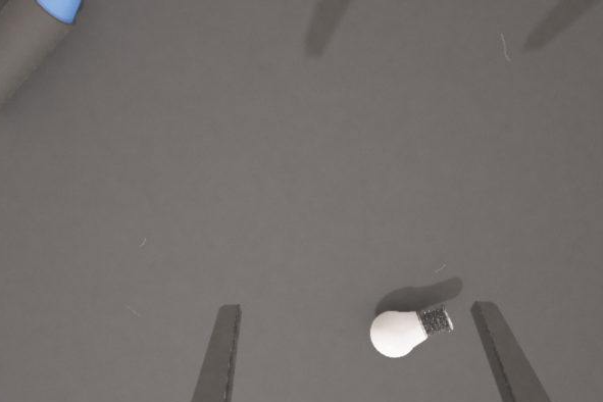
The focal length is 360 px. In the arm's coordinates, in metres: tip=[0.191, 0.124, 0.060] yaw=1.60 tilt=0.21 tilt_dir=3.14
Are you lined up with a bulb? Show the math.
Bulb: at (406, 330)
Going straight down, the gripper lands at: (336, 190)
Offset right in the picture ≈ 0.044 m
Offset up in the picture ≈ -0.084 m
Picture right, in the arm's axes = (cos(yaw), sin(yaw)) = (cos(1.60), sin(1.60)) = (-0.029, 1.000)
Picture up, in the arm's axes = (-sin(yaw), cos(yaw)) = (-1.000, -0.029)
Move = offset right · picture right + offset up · picture up = 0.044 · (-0.029, 1.000) + (-0.084) · (-1.000, -0.029) = (0.083, 0.046) m
New position = tip + move = (0.191, 0.124) + (0.083, 0.046) = (0.274, 0.170) m
Length of the move = √(0.083² + 0.046²) = 0.095 m
Lined up (within 0.02 m)? 0.095 ≥ 0.02, so no
